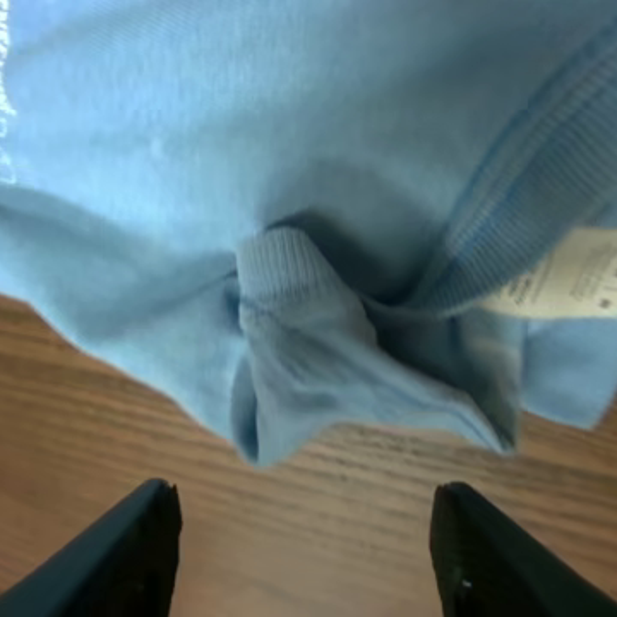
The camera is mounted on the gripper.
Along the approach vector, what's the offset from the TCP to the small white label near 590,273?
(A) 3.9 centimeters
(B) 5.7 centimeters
B
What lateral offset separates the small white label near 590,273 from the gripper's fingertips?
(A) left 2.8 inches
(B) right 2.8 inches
B
